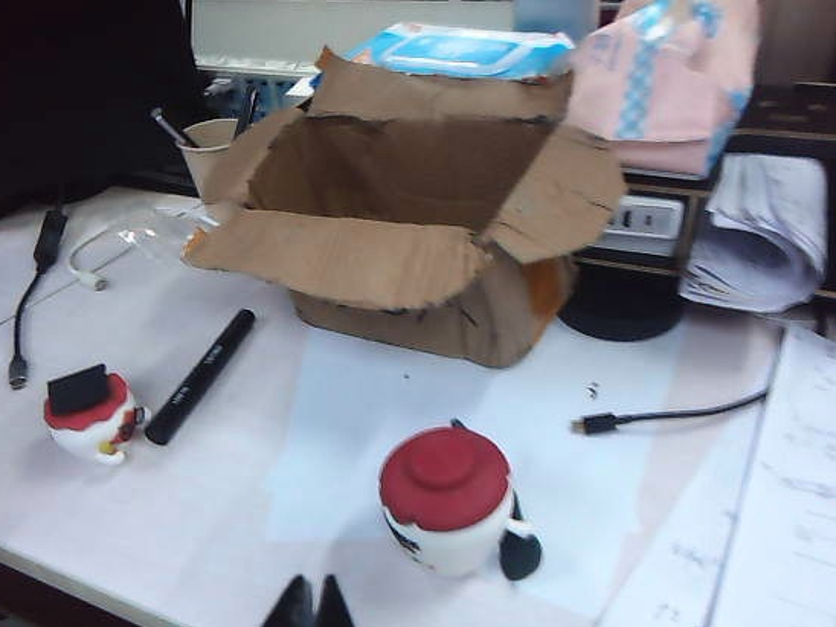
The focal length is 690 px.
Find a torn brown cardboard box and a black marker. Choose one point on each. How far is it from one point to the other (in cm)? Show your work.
Torn brown cardboard box: at (414, 206), depth ~ 54.4 cm
Black marker: at (170, 417), depth ~ 47.4 cm
Gap across the image ~ 23.0 cm
Depth gap = 54.4 - 47.4 = 7.0 cm
Total distance = sqrt(gap across the image**2 + depth gap**2) = sqrt(23.0**2 + 7.0**2) = 24.0 cm
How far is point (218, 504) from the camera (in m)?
0.43
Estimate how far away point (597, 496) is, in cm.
40.5
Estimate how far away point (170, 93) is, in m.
0.68
